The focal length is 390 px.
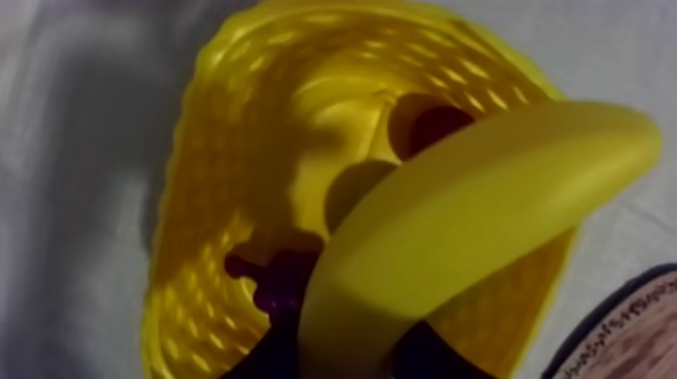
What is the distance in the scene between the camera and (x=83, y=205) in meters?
0.26

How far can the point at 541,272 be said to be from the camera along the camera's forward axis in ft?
0.58

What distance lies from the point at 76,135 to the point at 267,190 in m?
0.16

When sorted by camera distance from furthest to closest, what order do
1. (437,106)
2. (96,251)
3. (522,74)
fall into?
(96,251), (437,106), (522,74)

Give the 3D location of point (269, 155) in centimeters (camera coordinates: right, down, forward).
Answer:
(-4.2, -2.3, 23.4)

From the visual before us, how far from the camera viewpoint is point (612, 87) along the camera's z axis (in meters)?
0.27

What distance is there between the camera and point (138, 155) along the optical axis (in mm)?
254

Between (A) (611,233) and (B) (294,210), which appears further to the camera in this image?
(A) (611,233)

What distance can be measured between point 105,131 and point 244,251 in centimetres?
14.1

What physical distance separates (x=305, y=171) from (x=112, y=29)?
18.1cm

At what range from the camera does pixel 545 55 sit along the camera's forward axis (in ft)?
0.84

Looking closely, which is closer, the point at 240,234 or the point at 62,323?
the point at 240,234

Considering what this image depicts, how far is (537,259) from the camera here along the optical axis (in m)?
0.18

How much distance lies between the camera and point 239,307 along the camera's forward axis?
228 millimetres

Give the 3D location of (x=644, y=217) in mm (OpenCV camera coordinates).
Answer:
(297, 23, 292)

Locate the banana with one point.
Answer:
[475,212]

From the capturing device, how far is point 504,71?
0.17 m

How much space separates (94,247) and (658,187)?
51.2 centimetres
